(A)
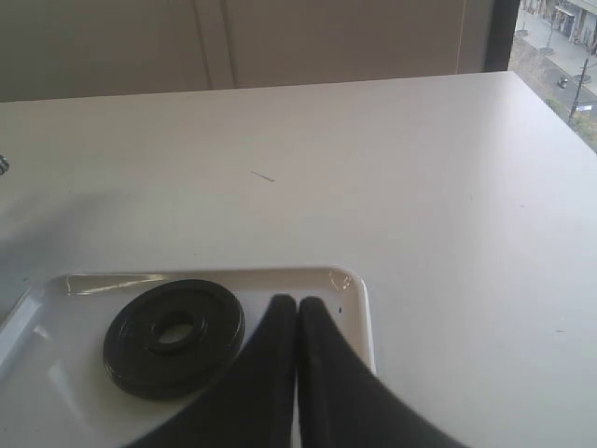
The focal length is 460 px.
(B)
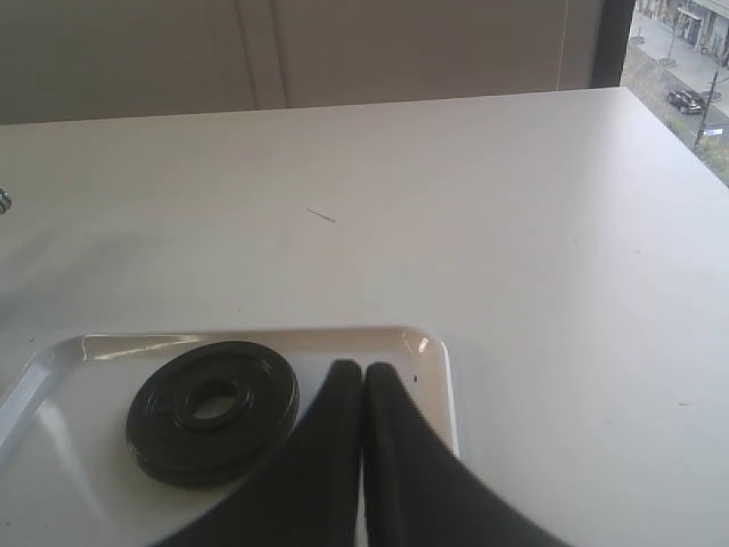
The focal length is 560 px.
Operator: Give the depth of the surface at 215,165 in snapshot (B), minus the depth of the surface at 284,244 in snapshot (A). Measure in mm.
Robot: 213 millimeters
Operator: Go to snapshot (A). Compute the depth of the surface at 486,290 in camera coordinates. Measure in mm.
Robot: roughly 335 millimeters
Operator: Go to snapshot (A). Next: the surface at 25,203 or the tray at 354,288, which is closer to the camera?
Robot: the tray at 354,288
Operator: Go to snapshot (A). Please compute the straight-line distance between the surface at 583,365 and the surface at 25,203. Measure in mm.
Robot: roughly 528 millimeters
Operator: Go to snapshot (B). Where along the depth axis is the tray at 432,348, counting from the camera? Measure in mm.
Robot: roughly 351 millimeters
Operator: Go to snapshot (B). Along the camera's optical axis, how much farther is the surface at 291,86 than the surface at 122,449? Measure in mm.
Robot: roughly 525 millimeters
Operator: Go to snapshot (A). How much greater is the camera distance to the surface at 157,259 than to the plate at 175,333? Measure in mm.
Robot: roughly 72 millimeters
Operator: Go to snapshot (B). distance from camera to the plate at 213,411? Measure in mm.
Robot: roughly 329 millimeters
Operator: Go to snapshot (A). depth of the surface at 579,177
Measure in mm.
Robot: roughly 439 millimeters
